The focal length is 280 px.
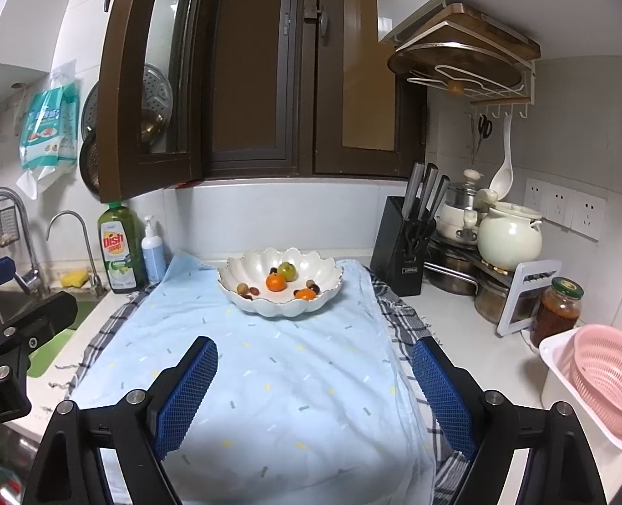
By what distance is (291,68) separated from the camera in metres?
0.732

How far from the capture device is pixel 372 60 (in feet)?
2.288

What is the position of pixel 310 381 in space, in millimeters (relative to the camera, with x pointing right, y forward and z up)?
(-2, 395, -196)

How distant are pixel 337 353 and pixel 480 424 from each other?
1.363 ft

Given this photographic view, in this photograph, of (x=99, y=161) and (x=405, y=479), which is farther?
(x=99, y=161)

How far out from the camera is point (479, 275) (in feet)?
1.885

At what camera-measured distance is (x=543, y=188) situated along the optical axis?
1.649 ft

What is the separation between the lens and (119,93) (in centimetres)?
33.6

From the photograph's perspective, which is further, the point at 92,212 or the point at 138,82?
the point at 92,212

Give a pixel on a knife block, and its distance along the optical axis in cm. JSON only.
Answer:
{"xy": [402, 242], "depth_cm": 61.6}

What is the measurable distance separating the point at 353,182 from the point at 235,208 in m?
0.330

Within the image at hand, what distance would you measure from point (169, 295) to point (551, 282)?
90.3 centimetres

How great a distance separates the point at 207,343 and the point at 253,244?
26.38 inches

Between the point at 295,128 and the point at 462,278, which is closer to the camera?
the point at 462,278

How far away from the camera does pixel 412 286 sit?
0.660m

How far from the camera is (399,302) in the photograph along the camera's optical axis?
62.1 centimetres

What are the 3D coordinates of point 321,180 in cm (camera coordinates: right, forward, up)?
(2.7, 74.9, 19.7)

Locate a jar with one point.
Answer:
[556,310]

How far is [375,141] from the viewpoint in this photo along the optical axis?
0.785 meters
